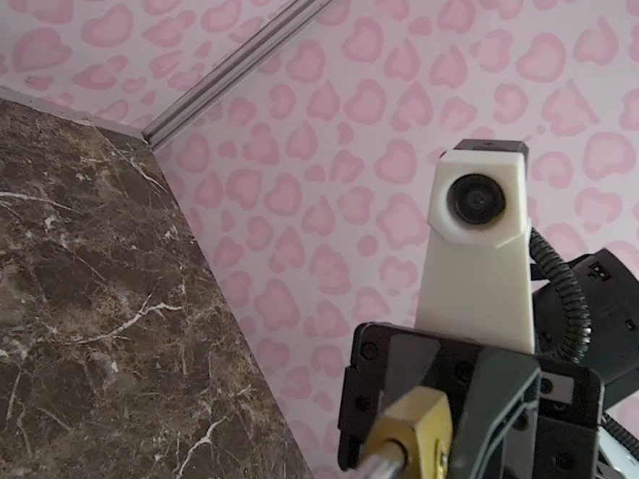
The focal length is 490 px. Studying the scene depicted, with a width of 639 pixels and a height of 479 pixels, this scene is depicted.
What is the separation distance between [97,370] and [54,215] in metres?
0.183

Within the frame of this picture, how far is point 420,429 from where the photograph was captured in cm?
11.9

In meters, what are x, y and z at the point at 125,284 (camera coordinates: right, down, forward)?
(-0.245, 0.052, 0.613)

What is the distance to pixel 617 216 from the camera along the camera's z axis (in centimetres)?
72.6

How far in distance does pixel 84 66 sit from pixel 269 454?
1.899ft

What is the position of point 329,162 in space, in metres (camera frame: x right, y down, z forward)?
(0.017, -0.126, 0.845)

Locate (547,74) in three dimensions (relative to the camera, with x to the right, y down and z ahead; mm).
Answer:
(350, -238, 743)

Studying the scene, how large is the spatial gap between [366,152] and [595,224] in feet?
1.205

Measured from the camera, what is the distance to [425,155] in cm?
79.9

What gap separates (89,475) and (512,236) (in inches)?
16.85

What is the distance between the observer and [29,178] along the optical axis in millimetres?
563

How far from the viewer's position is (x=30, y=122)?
0.612 m

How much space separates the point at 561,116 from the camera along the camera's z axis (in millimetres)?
741

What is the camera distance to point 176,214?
0.818 metres

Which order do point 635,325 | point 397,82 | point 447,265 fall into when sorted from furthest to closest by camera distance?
point 397,82, point 635,325, point 447,265

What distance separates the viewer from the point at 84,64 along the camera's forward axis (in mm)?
676

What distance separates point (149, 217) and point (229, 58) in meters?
0.309

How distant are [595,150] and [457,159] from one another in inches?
25.93

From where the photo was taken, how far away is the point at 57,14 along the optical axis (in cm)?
58.4

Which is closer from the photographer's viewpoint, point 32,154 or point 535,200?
point 32,154

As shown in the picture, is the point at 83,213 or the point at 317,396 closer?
the point at 83,213

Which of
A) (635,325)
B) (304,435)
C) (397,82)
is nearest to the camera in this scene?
(635,325)
